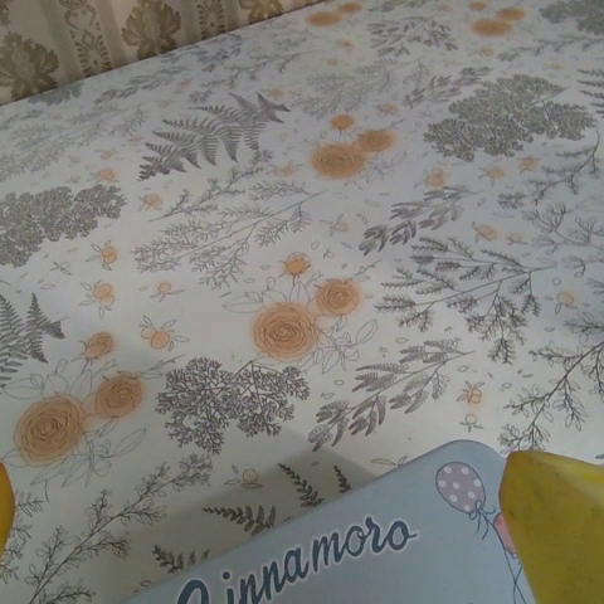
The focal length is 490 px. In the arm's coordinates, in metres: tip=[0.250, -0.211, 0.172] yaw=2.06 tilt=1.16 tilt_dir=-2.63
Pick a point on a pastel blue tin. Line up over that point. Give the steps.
Pastel blue tin: at (342, 554)
Where the gripper would land: (271, 575)
Error right in the picture ≈ 0.023 m
Error up in the picture ≈ 0.006 m
Picture right, in the arm's axes = (cos(yaw), sin(yaw)) = (cos(2.06), sin(2.06)) = (-0.470, 0.883)
Picture up, in the arm's axes = (-sin(yaw), cos(yaw)) = (-0.883, -0.470)
Move = error right · picture right + error up · picture up = 0.023 · (-0.470, 0.883) + 0.006 · (-0.883, -0.470) = (-0.016, 0.017) m
New position = tip + move = (0.250, -0.211) + (-0.016, 0.017) = (0.234, -0.194) m
Length of the move = √((-0.016)² + 0.017²) = 0.023 m
Lined up before the move (within 0.02 m)? 0.023 ≥ 0.02, so no
